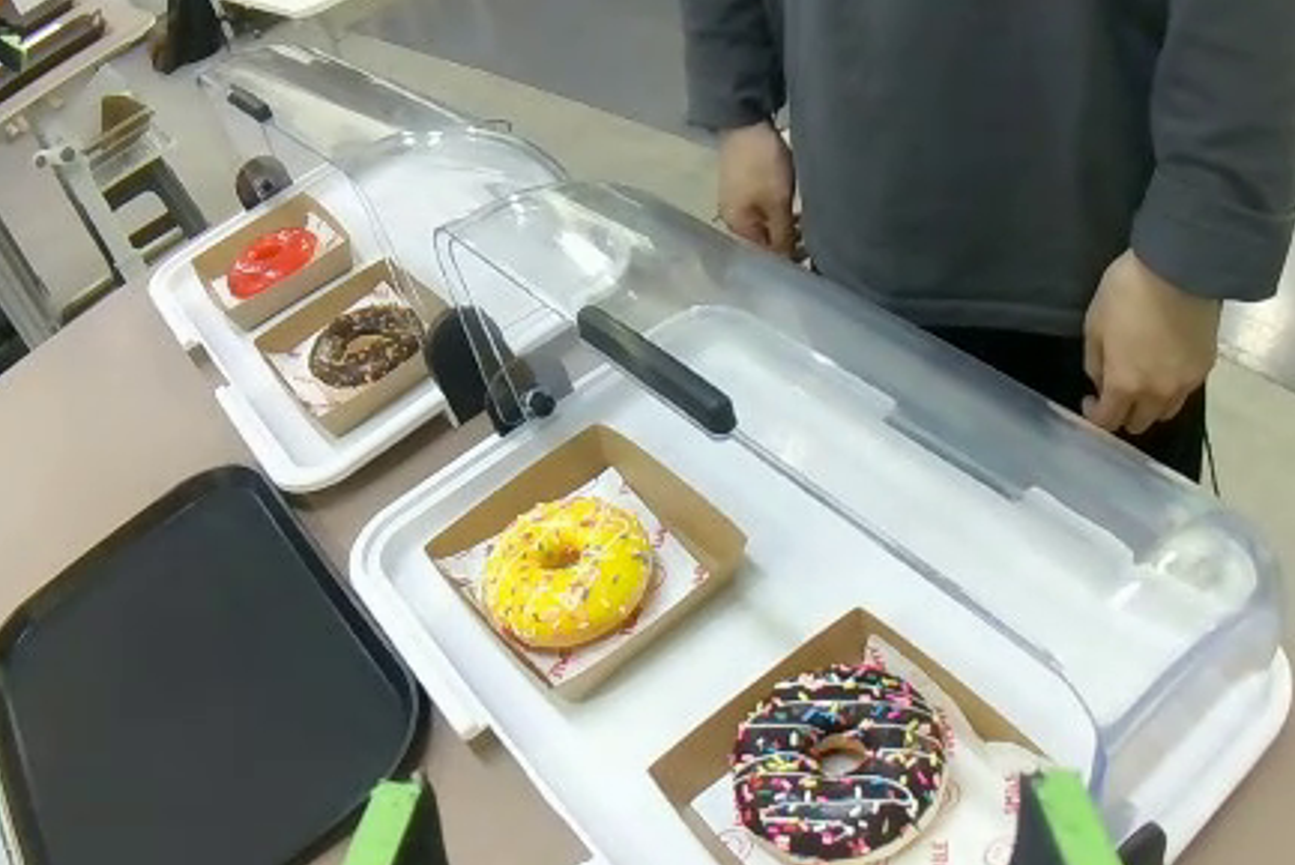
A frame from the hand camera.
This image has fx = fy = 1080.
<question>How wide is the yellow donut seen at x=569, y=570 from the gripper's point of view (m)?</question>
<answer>0.092 metres wide.</answer>
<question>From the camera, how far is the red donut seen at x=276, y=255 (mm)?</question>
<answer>It's about 889 millimetres away.</answer>
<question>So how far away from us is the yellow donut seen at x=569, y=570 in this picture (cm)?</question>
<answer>Roughly 55.4 centimetres.</answer>
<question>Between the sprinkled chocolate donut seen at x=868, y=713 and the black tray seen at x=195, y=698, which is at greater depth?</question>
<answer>The black tray is farther.</answer>
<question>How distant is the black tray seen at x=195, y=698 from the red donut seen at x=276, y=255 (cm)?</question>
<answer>Around 43.8 centimetres, point to point.</answer>
